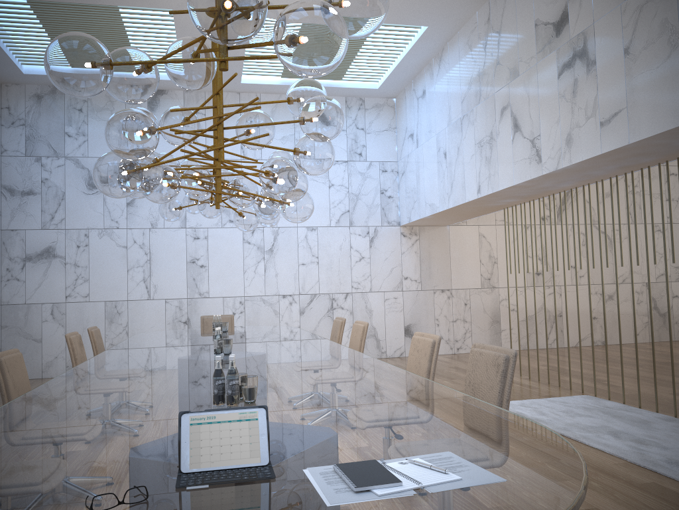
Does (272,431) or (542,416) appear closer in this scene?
(272,431)

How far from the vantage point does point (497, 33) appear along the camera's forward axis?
7.40 m

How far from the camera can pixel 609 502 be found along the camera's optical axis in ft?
11.6

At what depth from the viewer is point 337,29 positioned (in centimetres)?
212

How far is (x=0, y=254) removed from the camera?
9831 millimetres

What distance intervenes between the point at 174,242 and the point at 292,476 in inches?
367

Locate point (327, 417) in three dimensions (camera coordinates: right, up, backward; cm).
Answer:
(-5, -62, -227)

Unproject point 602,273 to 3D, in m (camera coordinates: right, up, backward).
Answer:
(2.95, -0.20, -6.61)

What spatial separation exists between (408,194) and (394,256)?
123 cm

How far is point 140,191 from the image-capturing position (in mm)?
3835

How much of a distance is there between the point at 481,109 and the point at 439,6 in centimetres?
144

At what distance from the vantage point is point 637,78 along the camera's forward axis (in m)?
5.00

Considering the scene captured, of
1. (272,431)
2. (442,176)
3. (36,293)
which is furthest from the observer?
(36,293)

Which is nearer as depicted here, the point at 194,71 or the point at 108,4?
the point at 194,71

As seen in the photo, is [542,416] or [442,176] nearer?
[542,416]

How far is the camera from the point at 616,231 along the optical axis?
12334 mm

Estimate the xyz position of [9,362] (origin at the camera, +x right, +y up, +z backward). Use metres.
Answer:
(-2.11, -0.69, -3.77)

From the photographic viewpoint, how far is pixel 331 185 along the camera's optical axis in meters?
11.1

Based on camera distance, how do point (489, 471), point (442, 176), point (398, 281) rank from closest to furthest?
point (489, 471) → point (442, 176) → point (398, 281)

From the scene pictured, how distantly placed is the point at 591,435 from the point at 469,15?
570 centimetres

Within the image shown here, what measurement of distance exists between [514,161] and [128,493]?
254 inches

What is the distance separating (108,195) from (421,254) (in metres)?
8.43

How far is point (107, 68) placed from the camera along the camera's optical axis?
2.61 metres
